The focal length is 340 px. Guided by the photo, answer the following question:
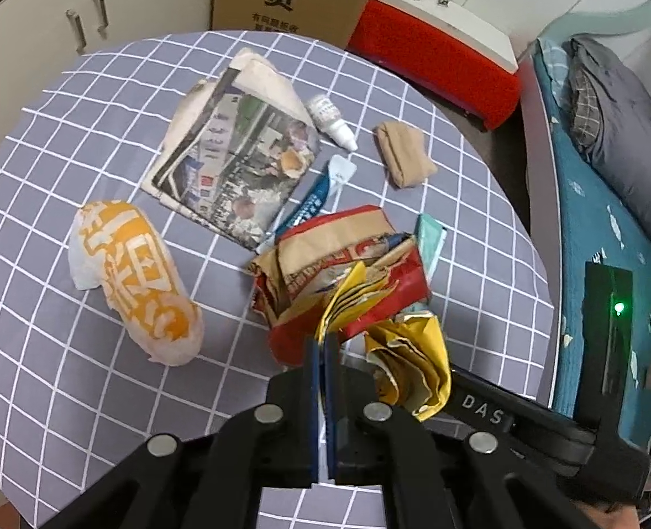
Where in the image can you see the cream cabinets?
(38, 34)

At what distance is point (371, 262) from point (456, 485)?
0.164 meters

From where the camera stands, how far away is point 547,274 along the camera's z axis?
32.30 inches

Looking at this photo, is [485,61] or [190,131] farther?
[485,61]

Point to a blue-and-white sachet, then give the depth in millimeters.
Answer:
(320, 200), 255 millimeters

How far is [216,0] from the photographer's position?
788 mm

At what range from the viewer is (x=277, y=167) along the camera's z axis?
248 mm

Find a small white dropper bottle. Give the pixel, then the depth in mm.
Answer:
(331, 122), 274 mm

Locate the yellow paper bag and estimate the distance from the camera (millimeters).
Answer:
(411, 366), 120 millimeters

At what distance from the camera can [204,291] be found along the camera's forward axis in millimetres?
225

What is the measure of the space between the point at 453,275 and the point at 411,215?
64 millimetres

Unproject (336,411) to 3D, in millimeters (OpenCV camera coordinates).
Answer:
(3, 39, 84)

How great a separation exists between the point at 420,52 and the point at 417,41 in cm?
5.1

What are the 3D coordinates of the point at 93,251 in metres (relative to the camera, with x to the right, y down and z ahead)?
(-0.150, -0.008, 0.182)

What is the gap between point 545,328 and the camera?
30.2 centimetres

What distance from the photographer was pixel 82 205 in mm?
213

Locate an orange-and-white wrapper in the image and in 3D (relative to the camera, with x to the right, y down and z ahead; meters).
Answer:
(137, 277), at (-0.107, 0.008, 0.173)

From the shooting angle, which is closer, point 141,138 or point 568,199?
point 141,138

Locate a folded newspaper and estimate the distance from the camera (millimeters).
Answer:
[237, 167], 240 millimeters

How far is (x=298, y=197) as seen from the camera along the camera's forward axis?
10.46 inches

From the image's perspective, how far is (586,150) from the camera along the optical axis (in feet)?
2.975

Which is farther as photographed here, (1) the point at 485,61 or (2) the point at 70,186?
(1) the point at 485,61

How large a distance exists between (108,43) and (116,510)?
81.5cm
